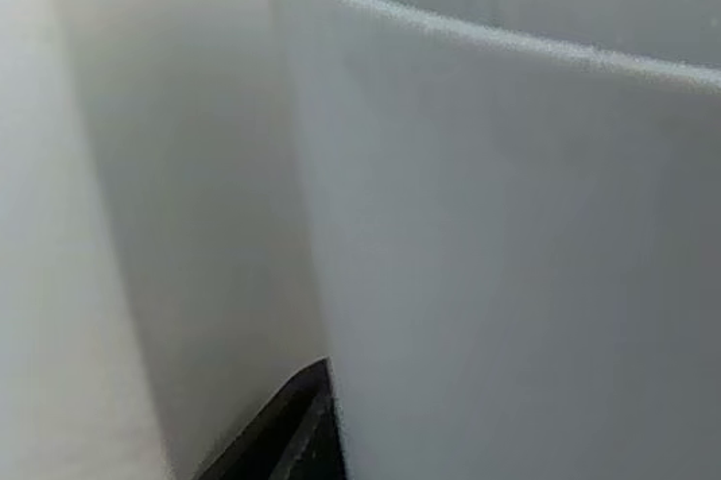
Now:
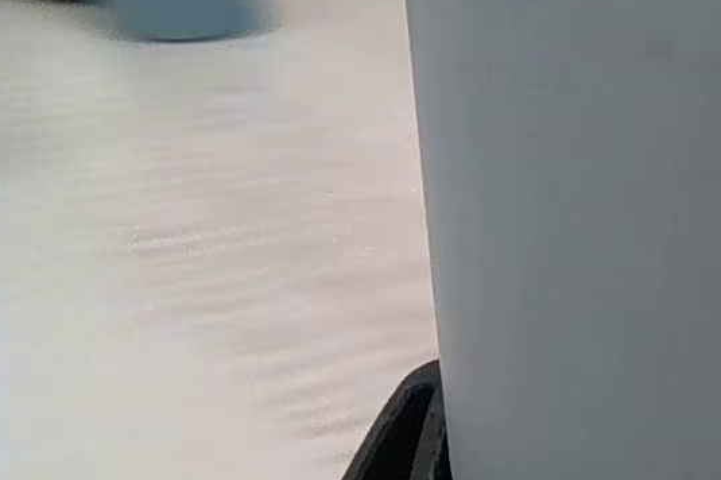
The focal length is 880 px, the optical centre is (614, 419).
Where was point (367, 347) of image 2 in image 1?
out of view
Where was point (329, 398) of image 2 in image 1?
out of view
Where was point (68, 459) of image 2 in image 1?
out of view
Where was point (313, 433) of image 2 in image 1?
out of view
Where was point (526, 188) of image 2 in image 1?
moved
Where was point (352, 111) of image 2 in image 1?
out of view
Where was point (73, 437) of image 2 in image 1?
out of view
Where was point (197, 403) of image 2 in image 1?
out of view
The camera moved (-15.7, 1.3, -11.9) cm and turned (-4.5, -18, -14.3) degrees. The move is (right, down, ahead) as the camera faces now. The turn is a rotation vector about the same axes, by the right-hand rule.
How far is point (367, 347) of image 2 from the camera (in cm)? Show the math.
Match in image 1: out of view, so can't triangulate
Depth by eye ≈ 40.6 cm
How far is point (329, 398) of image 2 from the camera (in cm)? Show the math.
Match in image 1: out of view, so can't triangulate
Depth by eye ≈ 37.4 cm
